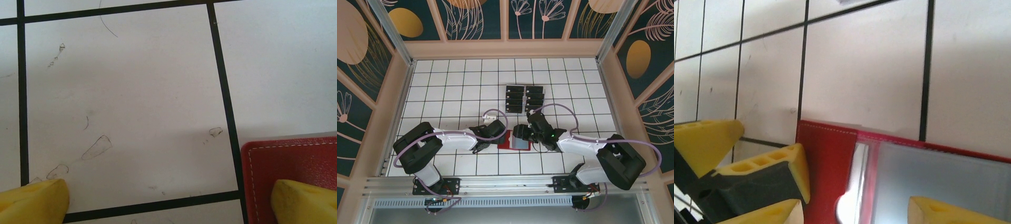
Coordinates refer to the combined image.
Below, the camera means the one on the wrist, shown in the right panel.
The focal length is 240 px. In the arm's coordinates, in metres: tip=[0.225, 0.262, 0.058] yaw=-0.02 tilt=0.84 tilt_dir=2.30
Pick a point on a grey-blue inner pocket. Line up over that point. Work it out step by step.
Grey-blue inner pocket: at (946, 175)
Spot straight below the gripper: (906, 193)
Error right in the image ≈ 0.022 m
Error up in the image ≈ 0.010 m
Image right, in the arm's axes = (cos(yaw), sin(yaw)) = (cos(-0.02), sin(-0.02)) = (1.000, -0.020)
Image up, in the arm's axes = (-sin(yaw), cos(yaw)) = (0.020, 1.000)
Move = error right × image right + error up × image up = 0.022 × (1.000, -0.020) + 0.010 × (0.020, 1.000) = (0.022, 0.010) m
New position = tip + move = (0.225, 0.262) + (0.022, 0.010) = (0.247, 0.272) m
Distance to move = √(0.022² + 0.010²) = 0.024 m
Lined up to begin with (within 0.02 m)? 0.024 ≥ 0.02, so no
